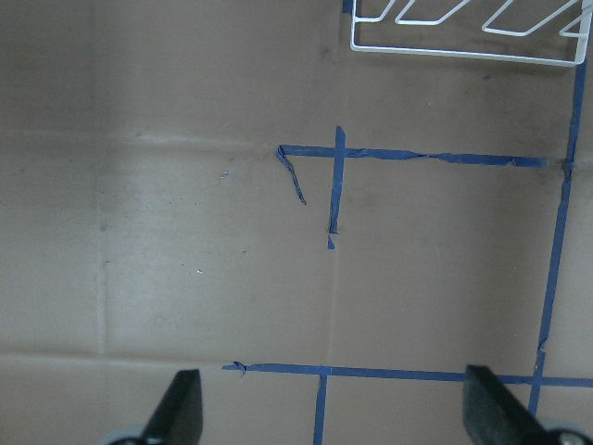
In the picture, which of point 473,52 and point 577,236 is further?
point 577,236

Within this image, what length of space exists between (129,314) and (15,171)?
0.627 ft

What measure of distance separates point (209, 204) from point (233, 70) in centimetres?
13.7

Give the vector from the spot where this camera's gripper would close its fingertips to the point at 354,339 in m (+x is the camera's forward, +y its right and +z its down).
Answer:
(0.312, 0.049, 0.071)

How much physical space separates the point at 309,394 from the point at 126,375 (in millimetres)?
206

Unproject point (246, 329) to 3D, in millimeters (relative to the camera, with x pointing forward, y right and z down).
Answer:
(472, -57, 117)

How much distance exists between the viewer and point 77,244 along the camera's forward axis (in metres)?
0.46

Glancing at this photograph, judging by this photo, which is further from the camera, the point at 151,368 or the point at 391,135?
the point at 151,368

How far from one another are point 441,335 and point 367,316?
84mm

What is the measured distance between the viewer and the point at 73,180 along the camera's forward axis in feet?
1.47

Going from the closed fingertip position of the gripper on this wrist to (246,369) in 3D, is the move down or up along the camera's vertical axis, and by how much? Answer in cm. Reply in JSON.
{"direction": "down", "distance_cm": 10.6}

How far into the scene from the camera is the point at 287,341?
474 millimetres

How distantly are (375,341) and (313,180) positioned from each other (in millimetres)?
189

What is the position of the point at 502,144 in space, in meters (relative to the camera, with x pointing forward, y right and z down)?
(0.439, 0.208, -0.080)

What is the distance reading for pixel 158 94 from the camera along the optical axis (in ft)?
1.42

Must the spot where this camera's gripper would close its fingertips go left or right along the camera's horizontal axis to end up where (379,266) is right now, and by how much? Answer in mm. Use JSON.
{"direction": "right", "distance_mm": 75}

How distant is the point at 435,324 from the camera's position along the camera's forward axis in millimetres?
469

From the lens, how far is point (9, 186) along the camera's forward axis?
449mm

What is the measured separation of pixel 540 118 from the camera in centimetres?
43.5

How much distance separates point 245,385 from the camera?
48.2 centimetres

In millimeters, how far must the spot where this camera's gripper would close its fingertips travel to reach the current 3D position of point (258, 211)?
305

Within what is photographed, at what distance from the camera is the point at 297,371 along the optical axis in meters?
0.48

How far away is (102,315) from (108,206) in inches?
4.78

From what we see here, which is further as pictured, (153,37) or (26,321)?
(26,321)

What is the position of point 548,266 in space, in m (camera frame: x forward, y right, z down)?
(0.459, 0.266, 0.047)
